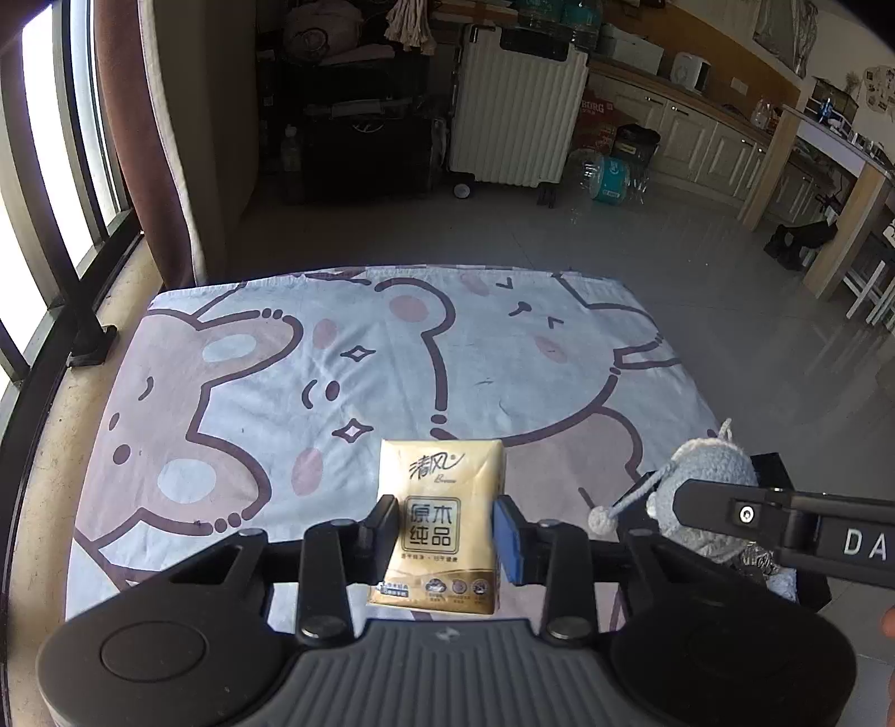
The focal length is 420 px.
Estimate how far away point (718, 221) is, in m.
1.493
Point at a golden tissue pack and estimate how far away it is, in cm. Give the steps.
Position in the image: (446, 485)
Edge pixels: (432, 610), (445, 440)
Apparent span = √((445 - 432)² + (610 - 440)²) = 170 px
Physical span ≈ 6.1 cm
Distance = focal length × physical span / apparent span = 420 × 6.1 / 170 = 15.1 cm
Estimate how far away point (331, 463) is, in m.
0.351
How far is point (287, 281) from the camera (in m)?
0.493
